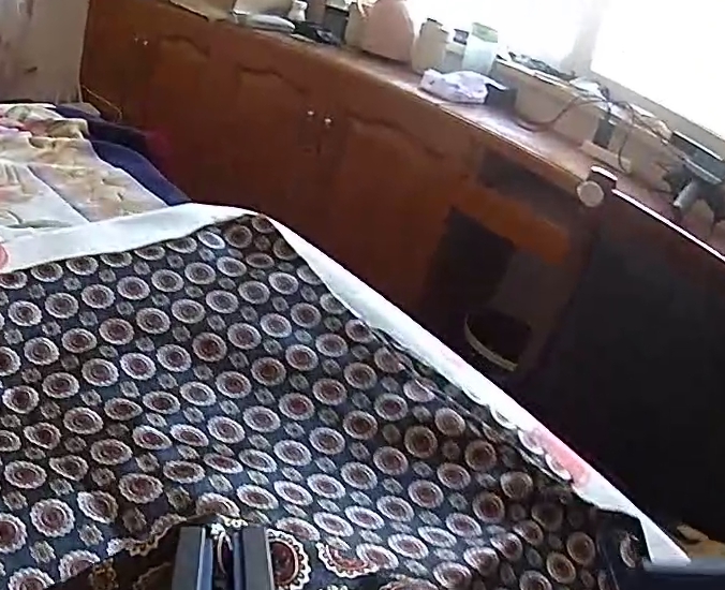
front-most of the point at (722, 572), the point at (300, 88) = point at (722, 572)
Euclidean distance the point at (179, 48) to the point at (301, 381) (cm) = 174.2
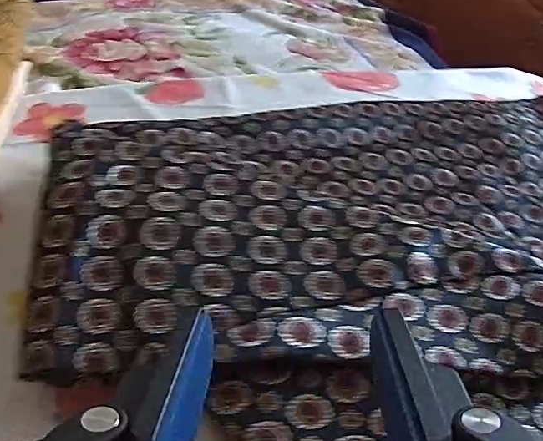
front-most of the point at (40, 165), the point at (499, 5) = point at (40, 165)
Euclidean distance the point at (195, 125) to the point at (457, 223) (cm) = 16.1
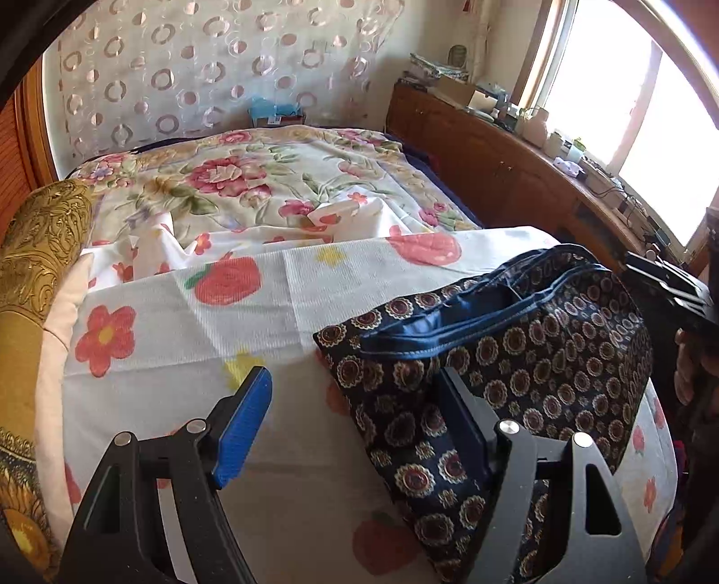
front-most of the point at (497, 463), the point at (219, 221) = point at (497, 463)
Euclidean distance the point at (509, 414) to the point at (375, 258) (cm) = 14.0
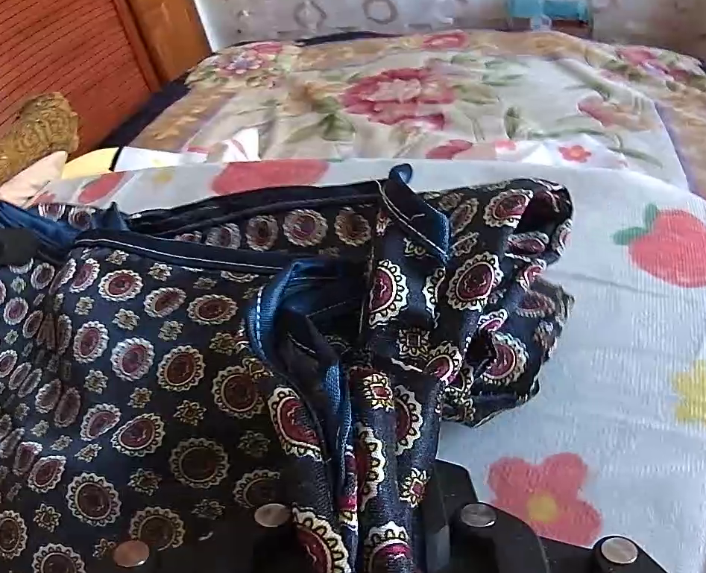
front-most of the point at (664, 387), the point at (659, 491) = point at (659, 491)
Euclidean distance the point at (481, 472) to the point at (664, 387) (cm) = 8.4
